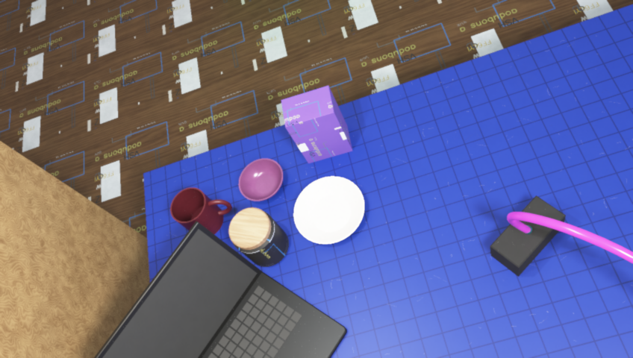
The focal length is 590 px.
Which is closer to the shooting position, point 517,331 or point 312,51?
point 517,331

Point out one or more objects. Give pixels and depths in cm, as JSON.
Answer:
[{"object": "plate", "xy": [328, 209], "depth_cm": 118.8}, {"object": "mug", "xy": [193, 205], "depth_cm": 126.3}, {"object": "box", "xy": [316, 124], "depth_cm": 113.5}, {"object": "bowl", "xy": [260, 180], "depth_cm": 126.7}]

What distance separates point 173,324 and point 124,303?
0.45 metres

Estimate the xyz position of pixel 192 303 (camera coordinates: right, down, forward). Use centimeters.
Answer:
(-22.6, 22.6, 107.0)

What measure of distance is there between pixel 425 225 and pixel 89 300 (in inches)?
30.01

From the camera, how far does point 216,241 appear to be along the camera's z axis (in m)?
1.07

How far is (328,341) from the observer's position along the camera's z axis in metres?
1.06

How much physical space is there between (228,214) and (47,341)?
0.43m

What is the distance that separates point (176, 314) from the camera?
1.05 metres

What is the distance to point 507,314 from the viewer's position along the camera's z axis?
3.303 ft

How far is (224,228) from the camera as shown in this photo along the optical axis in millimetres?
1244

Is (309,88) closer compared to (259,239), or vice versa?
(259,239)

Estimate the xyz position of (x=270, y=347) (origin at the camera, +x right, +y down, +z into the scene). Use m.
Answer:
(-0.085, 0.311, 1.088)

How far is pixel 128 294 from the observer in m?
1.49

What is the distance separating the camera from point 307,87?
2181mm

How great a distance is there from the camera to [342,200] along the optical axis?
1.19 metres

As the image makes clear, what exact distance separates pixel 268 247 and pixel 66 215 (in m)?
0.53

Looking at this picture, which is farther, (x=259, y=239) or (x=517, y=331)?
(x=259, y=239)
